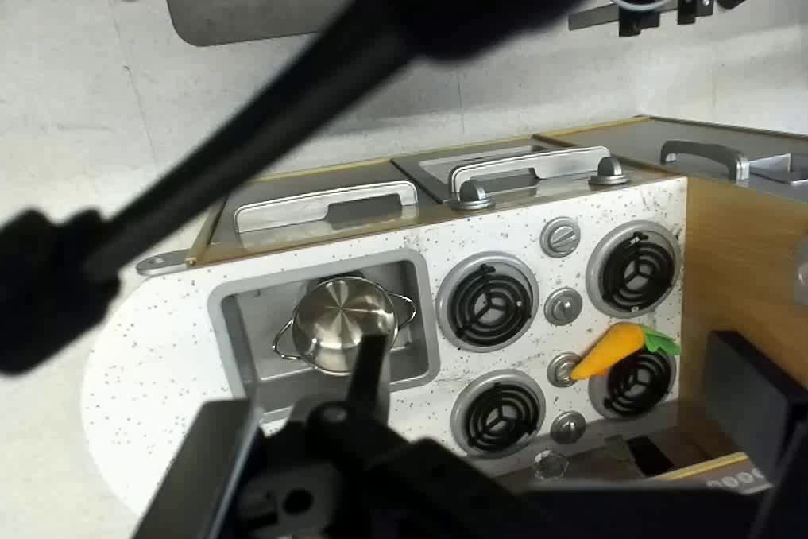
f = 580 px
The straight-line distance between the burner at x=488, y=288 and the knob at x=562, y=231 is 12 cm.
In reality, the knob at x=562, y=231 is 5 cm wide.
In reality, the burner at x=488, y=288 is 13 cm wide.
